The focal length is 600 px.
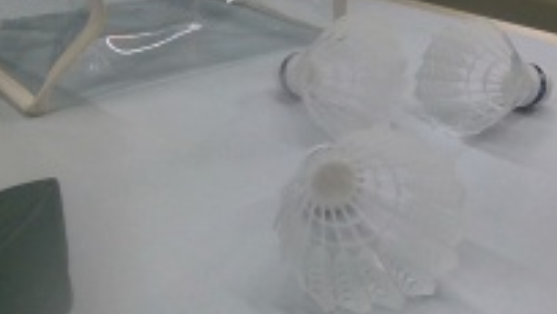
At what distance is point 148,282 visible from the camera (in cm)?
20.9

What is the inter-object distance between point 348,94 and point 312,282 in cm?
14.6

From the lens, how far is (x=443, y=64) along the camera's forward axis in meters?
0.322

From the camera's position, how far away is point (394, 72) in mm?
318

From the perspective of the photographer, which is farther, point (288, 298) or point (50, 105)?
point (50, 105)

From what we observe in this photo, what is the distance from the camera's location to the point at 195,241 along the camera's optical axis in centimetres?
22.9

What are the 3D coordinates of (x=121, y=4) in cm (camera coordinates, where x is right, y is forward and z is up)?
(-9.2, 35.2, 9.0)

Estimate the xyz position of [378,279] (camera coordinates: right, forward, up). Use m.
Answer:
(0.035, 0.205, -0.043)

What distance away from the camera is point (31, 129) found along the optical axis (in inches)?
12.41

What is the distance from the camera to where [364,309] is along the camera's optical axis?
0.643 ft

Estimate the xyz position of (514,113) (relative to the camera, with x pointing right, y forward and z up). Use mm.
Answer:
(137, 340, 25)

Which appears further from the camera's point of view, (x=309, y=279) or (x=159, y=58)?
(x=159, y=58)

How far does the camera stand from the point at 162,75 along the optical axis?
387mm

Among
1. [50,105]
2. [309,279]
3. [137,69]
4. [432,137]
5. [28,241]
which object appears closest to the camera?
[28,241]

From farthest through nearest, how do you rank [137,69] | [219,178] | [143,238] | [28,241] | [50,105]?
1. [137,69]
2. [50,105]
3. [219,178]
4. [143,238]
5. [28,241]

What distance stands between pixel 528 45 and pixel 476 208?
0.833 ft

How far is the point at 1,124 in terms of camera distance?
321mm

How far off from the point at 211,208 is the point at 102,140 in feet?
0.290

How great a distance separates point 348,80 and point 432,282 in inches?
5.73

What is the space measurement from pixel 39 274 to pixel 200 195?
18.4 cm

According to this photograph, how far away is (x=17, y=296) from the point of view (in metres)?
0.070

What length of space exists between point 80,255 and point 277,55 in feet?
0.792

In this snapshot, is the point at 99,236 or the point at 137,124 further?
the point at 137,124
